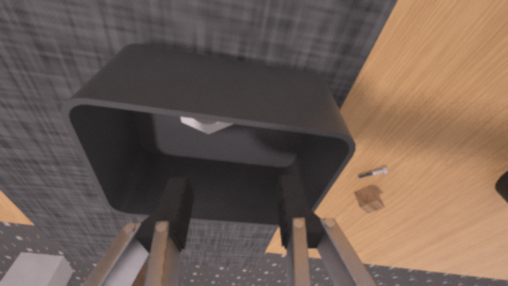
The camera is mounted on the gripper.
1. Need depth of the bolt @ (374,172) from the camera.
About 24.5 centimetres
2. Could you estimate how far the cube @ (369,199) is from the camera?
About 25.9 centimetres
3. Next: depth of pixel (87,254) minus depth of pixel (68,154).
About 17.3 centimetres
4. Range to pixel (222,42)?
About 15.4 centimetres
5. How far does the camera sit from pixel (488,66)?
About 16.9 centimetres
